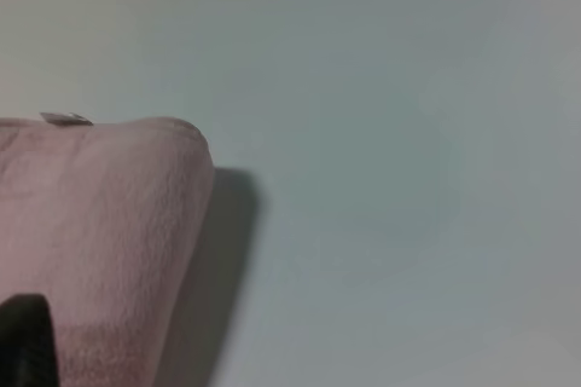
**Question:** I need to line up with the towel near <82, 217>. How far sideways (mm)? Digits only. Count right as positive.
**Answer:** -122

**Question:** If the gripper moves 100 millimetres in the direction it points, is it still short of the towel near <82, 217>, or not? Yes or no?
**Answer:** yes

